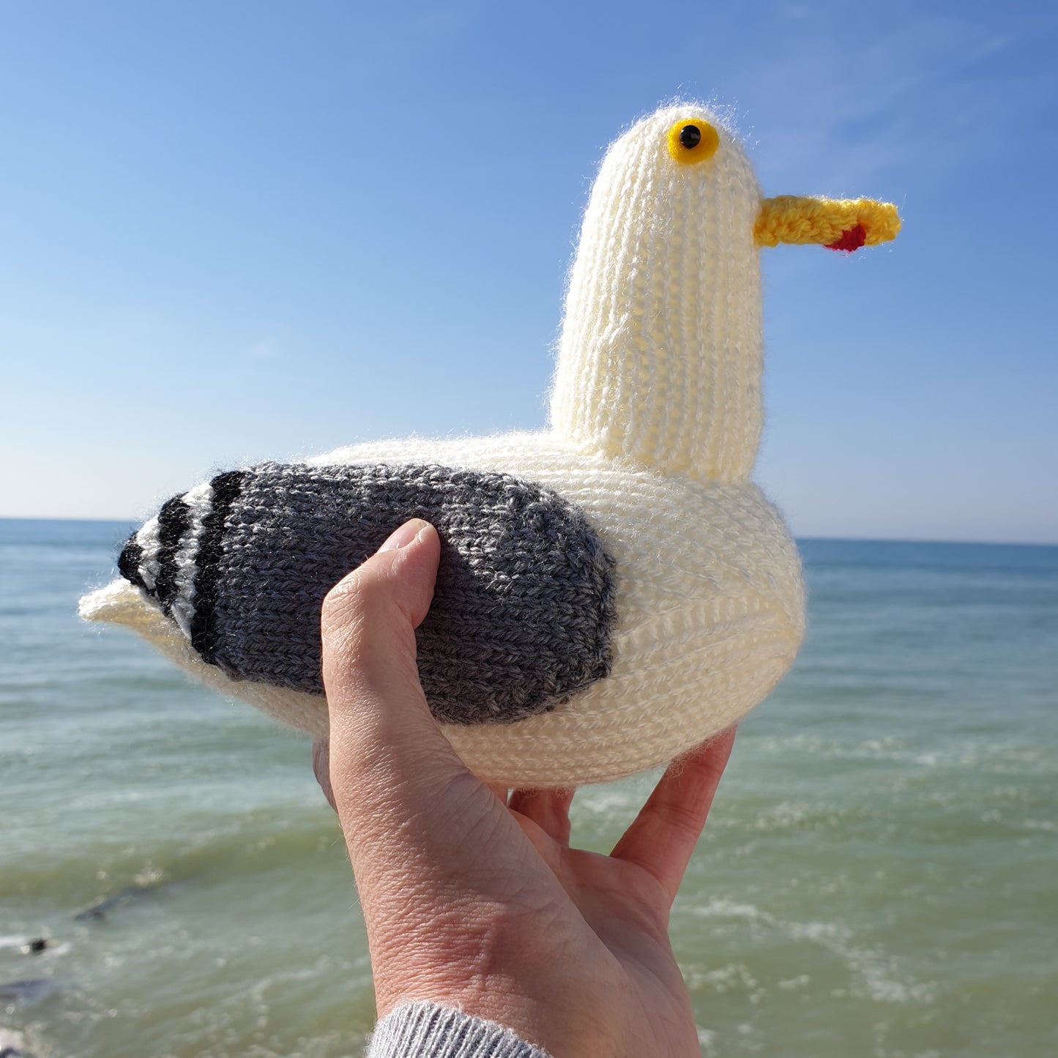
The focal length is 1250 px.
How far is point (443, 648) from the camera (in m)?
0.286
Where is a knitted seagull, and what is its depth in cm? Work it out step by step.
Location: (558, 516)
Edges: (272, 713), (894, 231)
Apparent size = √((894 - 272)² + (713 - 231)²) = 787 px
Real size ≈ 18.7 cm
Distance from the camera = focal length × real size / apparent size = 1250 × 18.7 / 787 = 29.7 cm
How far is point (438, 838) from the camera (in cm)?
25.4
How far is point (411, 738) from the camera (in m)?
0.261
